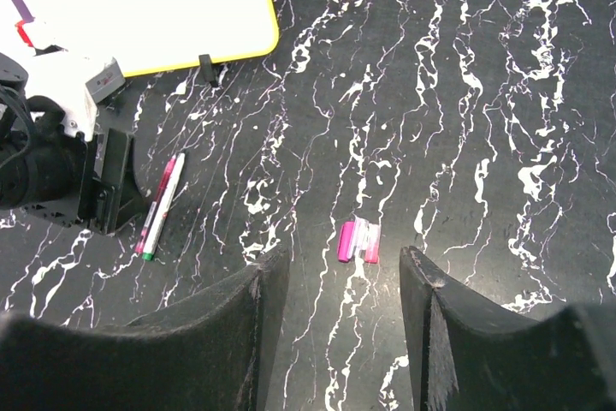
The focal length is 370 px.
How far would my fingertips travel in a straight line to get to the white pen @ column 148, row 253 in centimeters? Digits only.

33.7

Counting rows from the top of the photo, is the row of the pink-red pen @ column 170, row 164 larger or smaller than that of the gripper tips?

smaller

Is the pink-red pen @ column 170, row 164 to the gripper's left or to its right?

left

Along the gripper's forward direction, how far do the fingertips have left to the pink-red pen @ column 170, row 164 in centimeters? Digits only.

23.9

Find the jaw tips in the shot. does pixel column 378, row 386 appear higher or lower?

lower

